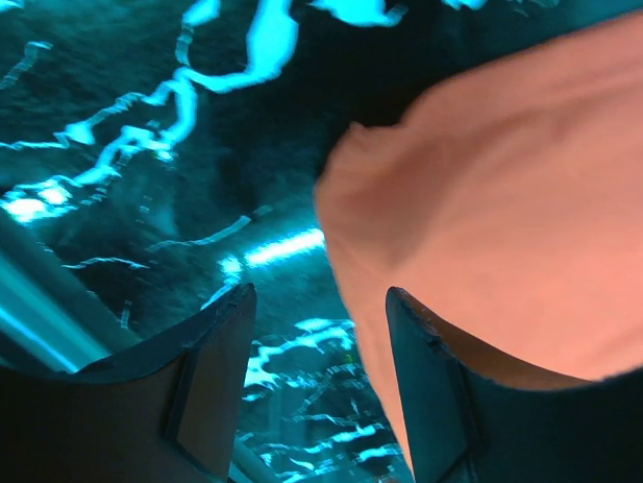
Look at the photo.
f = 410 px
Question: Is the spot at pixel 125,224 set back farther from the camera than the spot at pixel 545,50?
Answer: yes

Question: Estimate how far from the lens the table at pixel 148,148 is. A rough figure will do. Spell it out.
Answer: fourteen centimetres

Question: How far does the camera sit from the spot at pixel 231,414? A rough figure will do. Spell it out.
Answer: twelve centimetres

